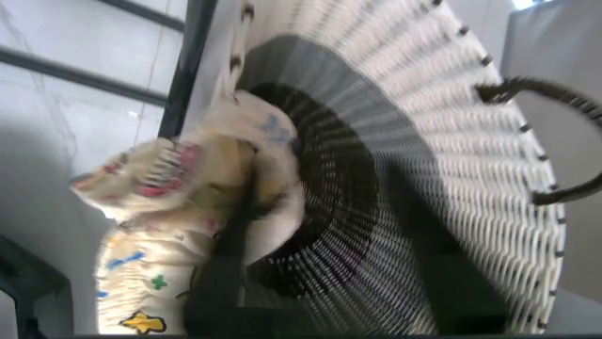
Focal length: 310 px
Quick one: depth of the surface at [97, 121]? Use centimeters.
About 53.0 centimeters
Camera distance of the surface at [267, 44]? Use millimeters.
About 347 millimeters
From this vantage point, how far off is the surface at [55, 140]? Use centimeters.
About 51.1 centimeters
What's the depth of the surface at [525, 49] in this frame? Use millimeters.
About 880 millimeters
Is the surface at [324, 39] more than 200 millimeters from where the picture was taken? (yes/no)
Yes
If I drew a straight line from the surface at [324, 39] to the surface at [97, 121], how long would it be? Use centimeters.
About 43.2 centimeters
